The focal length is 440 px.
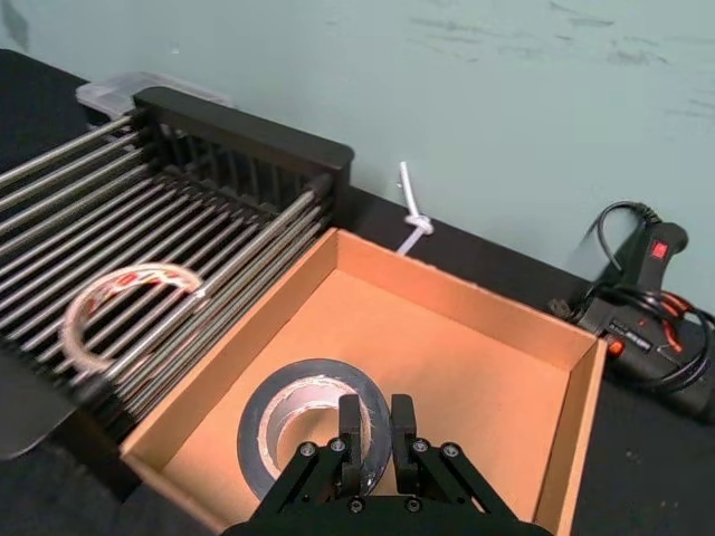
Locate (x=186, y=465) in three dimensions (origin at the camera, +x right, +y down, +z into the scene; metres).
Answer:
(-0.097, 0.106, 0.244)

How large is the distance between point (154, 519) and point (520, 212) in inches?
12.90

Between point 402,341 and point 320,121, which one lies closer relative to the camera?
point 402,341

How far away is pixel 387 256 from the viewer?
318mm

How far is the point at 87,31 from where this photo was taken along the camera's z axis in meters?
0.546

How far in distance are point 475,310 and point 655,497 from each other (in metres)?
0.144

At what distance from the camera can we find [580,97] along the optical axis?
0.288 meters

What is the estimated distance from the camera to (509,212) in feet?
1.207

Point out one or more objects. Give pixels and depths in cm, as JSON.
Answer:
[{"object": "tan floor", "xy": [469, 352], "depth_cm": 30.4}, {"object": "roll", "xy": [314, 429], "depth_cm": 26.0}]

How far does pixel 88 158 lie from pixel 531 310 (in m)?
0.358

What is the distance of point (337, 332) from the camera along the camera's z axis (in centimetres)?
31.1

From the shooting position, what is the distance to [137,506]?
0.229 m

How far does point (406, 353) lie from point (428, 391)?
0.031m

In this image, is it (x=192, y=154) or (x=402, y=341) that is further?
(x=192, y=154)

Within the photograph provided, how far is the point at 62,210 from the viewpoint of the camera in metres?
0.352

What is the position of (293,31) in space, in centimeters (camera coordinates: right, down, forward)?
(-5.8, -21.0, 37.7)

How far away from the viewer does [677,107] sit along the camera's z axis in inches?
10.42

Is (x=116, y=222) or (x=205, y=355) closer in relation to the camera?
(x=205, y=355)
